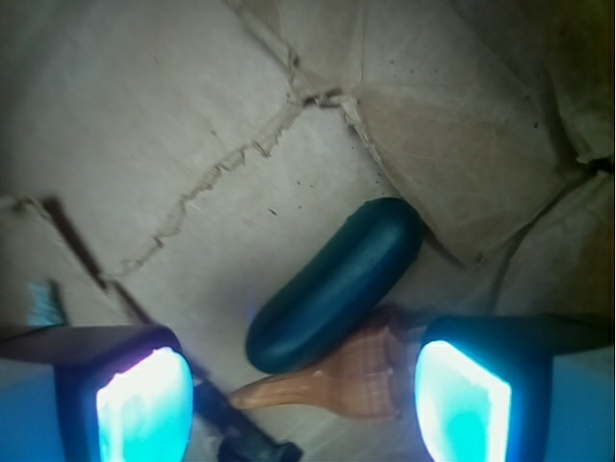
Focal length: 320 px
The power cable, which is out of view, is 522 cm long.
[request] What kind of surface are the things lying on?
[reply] Creased, torn brown paper
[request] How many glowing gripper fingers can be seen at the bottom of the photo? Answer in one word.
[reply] Two
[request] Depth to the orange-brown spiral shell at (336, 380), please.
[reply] roughly 10.5 centimeters
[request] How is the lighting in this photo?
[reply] It is dim overall, with dark corners and very bright bluish glows on the gripper's fingers.
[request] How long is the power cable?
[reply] 522 cm
